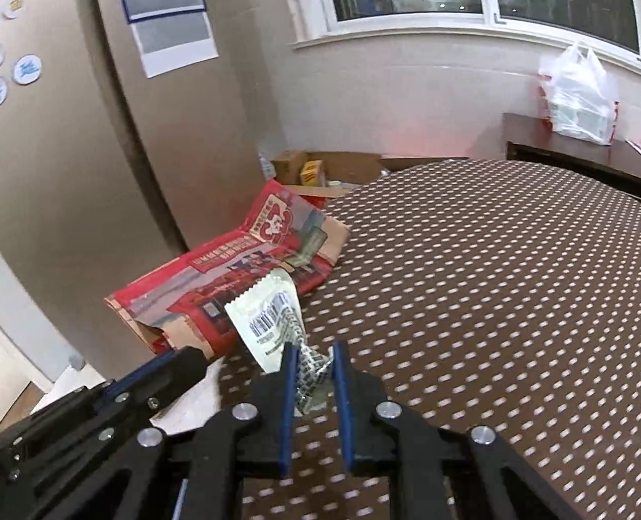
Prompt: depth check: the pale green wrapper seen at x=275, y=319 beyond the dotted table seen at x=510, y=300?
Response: No.

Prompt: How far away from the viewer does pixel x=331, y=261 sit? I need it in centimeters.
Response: 25.1 centimeters.

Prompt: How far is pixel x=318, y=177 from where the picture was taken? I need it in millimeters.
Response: 1303 millimeters.

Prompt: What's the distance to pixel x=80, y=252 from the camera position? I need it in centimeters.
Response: 57.8 centimeters.

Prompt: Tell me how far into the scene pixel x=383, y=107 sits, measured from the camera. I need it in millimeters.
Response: 1117 millimeters.

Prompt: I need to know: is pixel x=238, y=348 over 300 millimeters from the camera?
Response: No.

